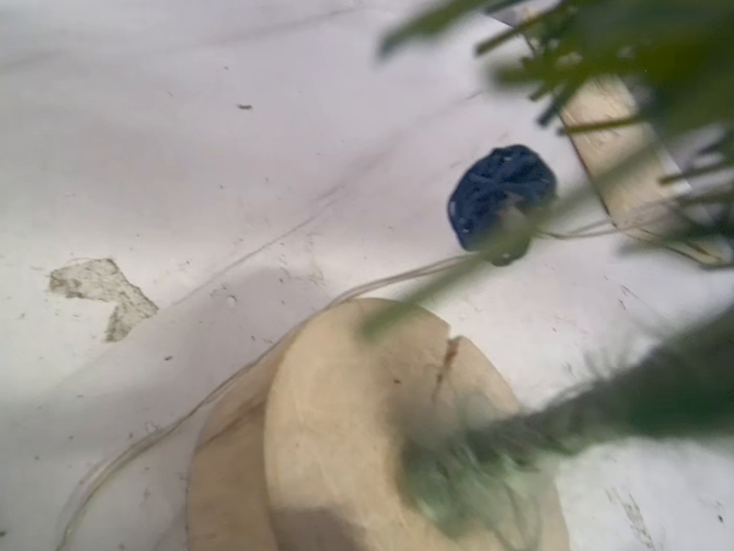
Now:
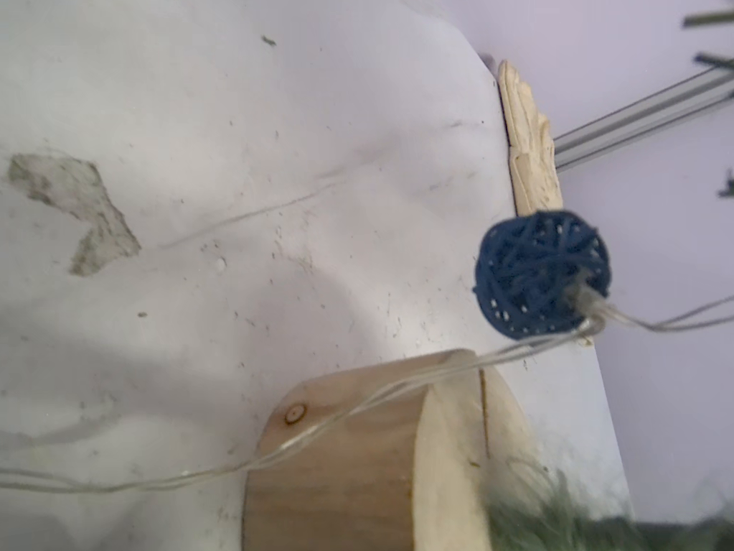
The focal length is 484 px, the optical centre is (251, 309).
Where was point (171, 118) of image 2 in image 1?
[167, 202]
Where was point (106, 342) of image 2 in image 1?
[142, 385]
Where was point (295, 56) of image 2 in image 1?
[274, 107]
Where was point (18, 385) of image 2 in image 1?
[81, 429]
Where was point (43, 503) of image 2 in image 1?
[113, 510]
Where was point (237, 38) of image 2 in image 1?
[216, 116]
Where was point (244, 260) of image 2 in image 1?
[253, 292]
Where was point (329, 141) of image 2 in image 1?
[322, 165]
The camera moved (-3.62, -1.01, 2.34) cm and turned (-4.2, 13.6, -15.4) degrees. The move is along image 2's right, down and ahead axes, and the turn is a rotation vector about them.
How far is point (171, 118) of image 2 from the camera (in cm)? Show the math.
In image 1: (167, 202)
Lens distortion: small, but non-square pixels can throw off triangulation
Depth by eye ≈ 14.5 cm
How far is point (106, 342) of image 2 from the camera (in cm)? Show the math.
In image 1: (142, 385)
Lens distortion: small
Corrected for the turn = (142, 385) rotated by (4.2, -13.6, 15.4) degrees = (1, 304)
Disparity in x = 1 - 106 = -105 px
Pixels from centre = 1 - 251 = -250 px
Depth = (focal length · move right - pixels from centre · move ahead) / disparity = (484 · (-3.62) - (-250) · 2.34) / (-105) = (-1752.08 - (-585)) / (-105) = -1167.08 / (-105) = 11.1 cm
